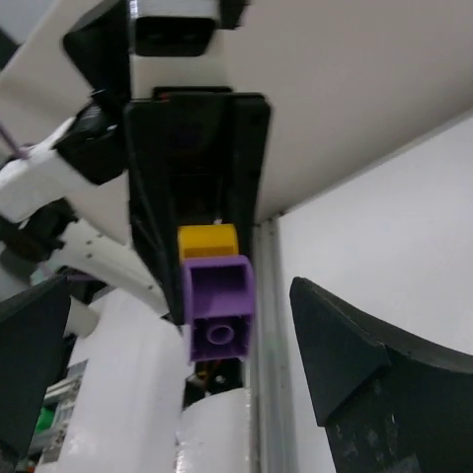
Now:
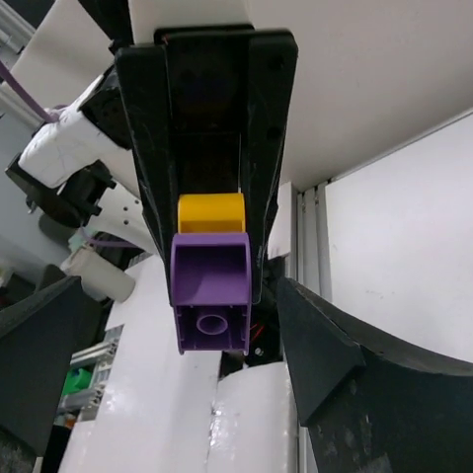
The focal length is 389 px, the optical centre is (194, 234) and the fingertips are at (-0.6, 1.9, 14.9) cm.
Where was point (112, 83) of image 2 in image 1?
[84, 125]
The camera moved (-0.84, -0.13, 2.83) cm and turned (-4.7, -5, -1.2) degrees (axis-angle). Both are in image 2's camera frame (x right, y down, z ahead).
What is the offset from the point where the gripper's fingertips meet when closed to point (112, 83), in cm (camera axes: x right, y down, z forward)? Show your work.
In image 1: (84, 125)
Lens distortion: small
Corrected for the turn = (84, 125) rotated by (4.7, 5, 1.2) degrees = (120, 90)
Shift in x = 120 - 112 = 8 px, too small to triangulate
Depth by eye ≈ 31.3 cm
Right of the camera = (x - centre x) · depth / focal length = (112 - 194) · 31.3 / 389 = -6.6 cm
Down from the camera = (y - centre y) · depth / focal length = (83 - 234) · 31.3 / 389 = -12.1 cm
Offset = (right, down, depth) - fingertips = (-6.6, -12.1, 31.3) - (-0.6, 1.9, 14.9) = (-6.0, -14.0, 16.4) cm
Between the fingers? no
